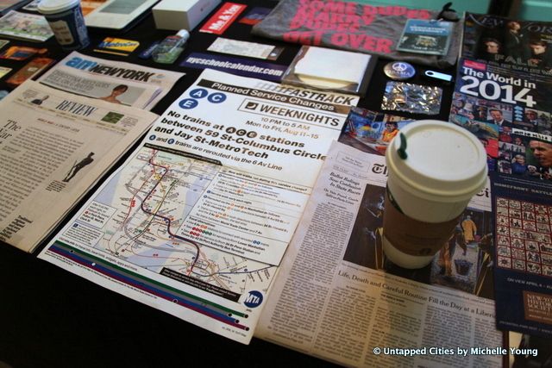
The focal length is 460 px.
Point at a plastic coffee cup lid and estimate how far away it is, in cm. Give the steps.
Pixel: (438, 161)
Edge pixels: (388, 147), (486, 174)
Span in the image = √((486 − 388)² + (174 − 147)²) = 102 px
Real span ≈ 9.0 cm
Distance = focal length × real span / span in the image = 460 × 9.0 / 102 = 40.6 cm
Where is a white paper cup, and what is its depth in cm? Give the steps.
Pixel: (429, 189)
Edge pixels: (402, 266), (450, 123)
Span in the image = √((450 − 402)² + (266 − 123)²) = 151 px
Real span ≈ 13.7 cm
Distance = focal length × real span / span in the image = 460 × 13.7 / 151 = 41.7 cm
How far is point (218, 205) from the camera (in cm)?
58.7
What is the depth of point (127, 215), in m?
0.587
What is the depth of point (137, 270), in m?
0.536
